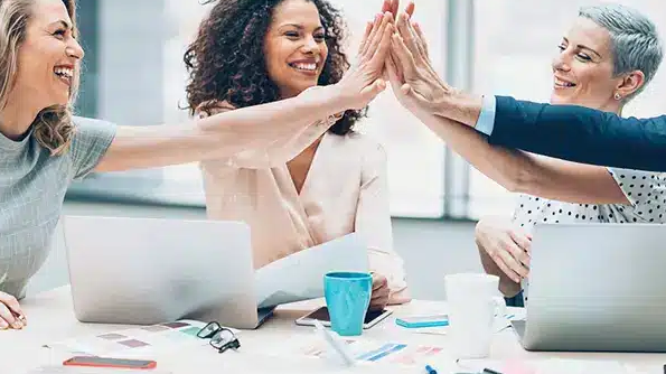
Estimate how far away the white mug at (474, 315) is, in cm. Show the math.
Edge pixels: (472, 273), (479, 358)
True size ≈ 13.5 cm
Apparent size = √((479 - 472)² + (358 - 273)²) = 85 px
Focal length ≈ 1750 px
Depth = focal length · true size / apparent size = 1750 · 13.5 / 85 = 277.9 cm
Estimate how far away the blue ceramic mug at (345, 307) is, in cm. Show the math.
Edge pixels: (346, 271), (346, 336)
True size ≈ 10.8 cm
Apparent size = 336 - 271 = 65 px
Depth = focal length · true size / apparent size = 1750 · 10.8 / 65 = 290.8 cm
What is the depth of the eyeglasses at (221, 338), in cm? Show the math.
Edge pixels: (205, 325), (238, 348)
True size ≈ 6.5 cm
Apparent size = √((238 - 205)² + (348 - 325)²) = 40 px
Depth = focal length · true size / apparent size = 1750 · 6.5 / 40 = 284.4 cm
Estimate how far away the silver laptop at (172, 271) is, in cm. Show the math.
Edge pixels: (67, 267), (254, 275)
True size ≈ 31.2 cm
Apparent size = √((254 - 67)² + (275 - 267)²) = 187 px
Depth = focal length · true size / apparent size = 1750 · 31.2 / 187 = 292.0 cm
